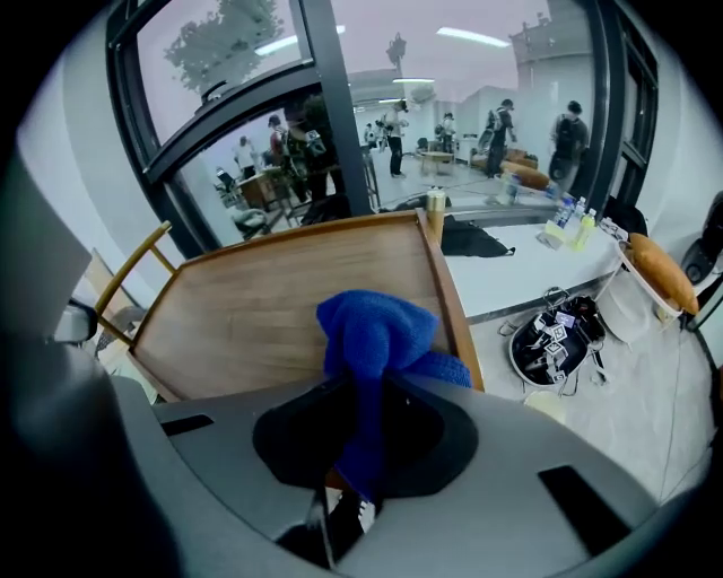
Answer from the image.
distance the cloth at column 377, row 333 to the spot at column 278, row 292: 160 mm
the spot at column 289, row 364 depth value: 137 mm
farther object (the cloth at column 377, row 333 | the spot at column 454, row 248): The spot at column 454, row 248
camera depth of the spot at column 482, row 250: 559 mm
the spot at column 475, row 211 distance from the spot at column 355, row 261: 829 mm
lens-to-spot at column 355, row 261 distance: 209 mm
